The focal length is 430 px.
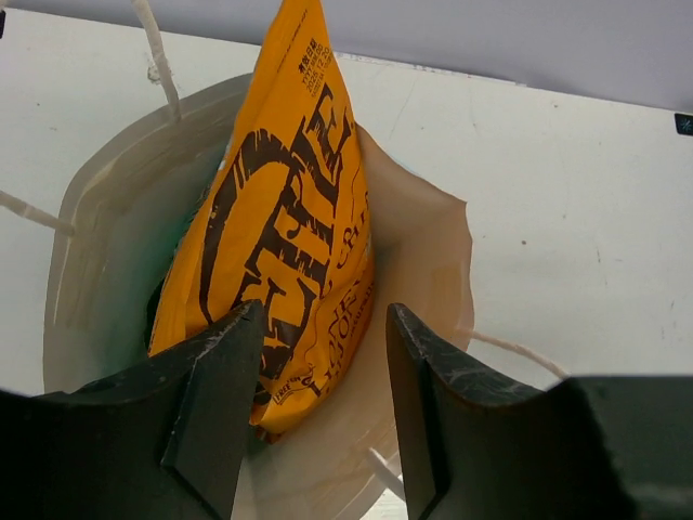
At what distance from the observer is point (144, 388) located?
7.5 centimetres

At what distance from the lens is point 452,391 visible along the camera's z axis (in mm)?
71

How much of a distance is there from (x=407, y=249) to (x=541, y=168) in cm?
39.3

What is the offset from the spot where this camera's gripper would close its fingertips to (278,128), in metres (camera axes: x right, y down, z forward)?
(-0.017, -0.067, 0.008)

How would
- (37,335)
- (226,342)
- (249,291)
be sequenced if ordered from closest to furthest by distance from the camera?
1. (226,342)
2. (249,291)
3. (37,335)

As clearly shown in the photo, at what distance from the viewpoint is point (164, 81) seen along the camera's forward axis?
45.7cm

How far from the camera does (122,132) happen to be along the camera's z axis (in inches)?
7.69

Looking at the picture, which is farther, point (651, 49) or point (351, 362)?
point (651, 49)

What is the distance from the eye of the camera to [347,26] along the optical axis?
47.7 centimetres

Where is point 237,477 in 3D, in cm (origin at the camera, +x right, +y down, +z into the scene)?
(-2.8, 5.9, 11.7)

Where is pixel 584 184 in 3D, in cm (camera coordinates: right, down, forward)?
(33.0, -10.7, 56.5)

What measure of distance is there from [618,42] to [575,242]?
9.40 inches

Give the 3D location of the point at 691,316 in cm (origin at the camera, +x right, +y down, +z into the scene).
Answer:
(47.8, 7.1, 56.8)

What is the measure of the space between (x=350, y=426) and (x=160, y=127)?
177mm

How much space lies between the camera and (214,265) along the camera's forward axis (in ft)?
0.493

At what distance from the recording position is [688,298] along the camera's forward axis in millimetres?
572

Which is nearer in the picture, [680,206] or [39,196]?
[39,196]

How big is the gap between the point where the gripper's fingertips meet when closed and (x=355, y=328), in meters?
0.137

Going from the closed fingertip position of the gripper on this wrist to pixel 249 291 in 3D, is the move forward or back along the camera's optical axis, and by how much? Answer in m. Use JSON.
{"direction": "forward", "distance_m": 0.022}

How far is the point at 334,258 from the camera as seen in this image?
22.0 centimetres

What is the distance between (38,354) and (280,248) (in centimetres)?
34.2

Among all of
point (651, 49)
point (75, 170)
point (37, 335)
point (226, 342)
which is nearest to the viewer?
point (226, 342)

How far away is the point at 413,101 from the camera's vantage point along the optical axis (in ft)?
1.730

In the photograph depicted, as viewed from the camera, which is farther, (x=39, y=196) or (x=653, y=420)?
(x=39, y=196)

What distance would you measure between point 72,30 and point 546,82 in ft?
1.897

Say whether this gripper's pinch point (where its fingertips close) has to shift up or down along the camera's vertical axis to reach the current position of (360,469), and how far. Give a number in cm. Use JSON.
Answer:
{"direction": "down", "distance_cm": 7.6}

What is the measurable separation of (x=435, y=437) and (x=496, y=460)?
20 millimetres
